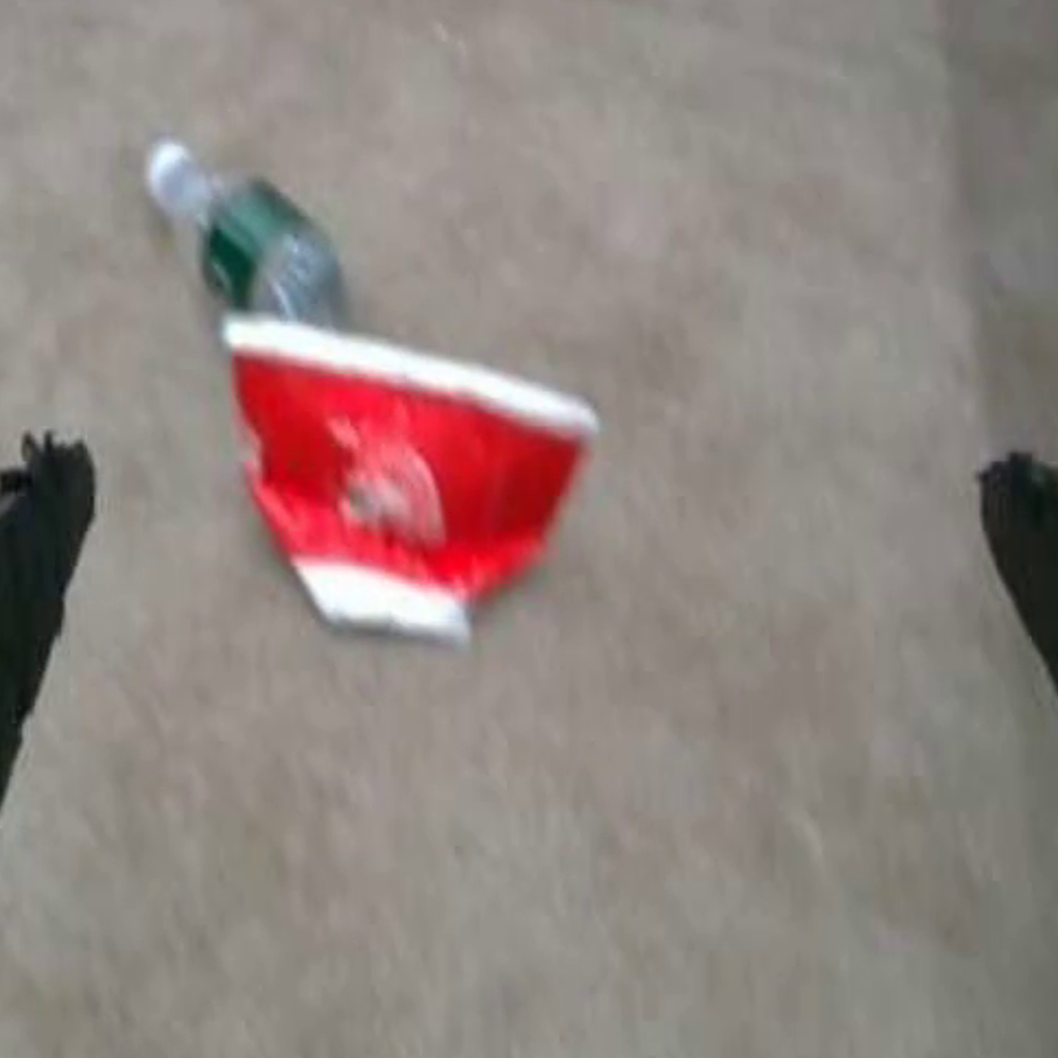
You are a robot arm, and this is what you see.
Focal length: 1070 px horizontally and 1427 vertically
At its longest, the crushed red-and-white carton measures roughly 14 cm.
